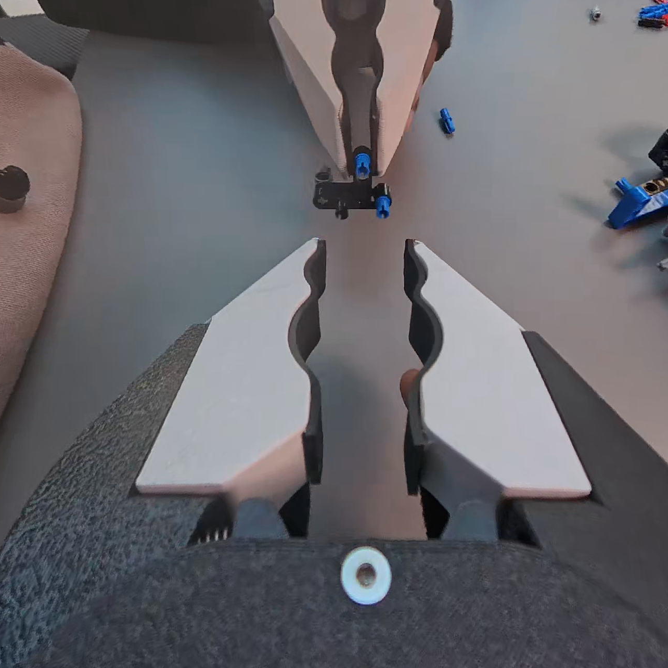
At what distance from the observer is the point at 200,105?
0.803 ft

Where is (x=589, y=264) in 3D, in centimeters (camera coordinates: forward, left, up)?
(18.7, -12.3, 3.5)

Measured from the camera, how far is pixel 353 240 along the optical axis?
0.202m

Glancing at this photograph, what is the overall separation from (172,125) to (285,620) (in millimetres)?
260

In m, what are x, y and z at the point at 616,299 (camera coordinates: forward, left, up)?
(0.179, -0.129, 0.017)

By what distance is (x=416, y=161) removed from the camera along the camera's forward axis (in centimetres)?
21.7

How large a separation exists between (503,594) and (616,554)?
19 mm

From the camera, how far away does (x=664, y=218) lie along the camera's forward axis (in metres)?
0.192

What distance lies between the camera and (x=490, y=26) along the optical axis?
25.7cm

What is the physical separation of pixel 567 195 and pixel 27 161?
10.60 inches

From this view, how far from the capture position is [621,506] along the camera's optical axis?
0.061m

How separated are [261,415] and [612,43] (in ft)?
1.093

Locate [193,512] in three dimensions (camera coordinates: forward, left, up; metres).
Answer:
(0.065, 0.019, -0.024)

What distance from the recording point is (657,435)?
158mm

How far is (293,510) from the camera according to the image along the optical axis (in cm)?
16.1

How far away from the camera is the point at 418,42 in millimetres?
140

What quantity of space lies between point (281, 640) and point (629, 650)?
0.120 ft
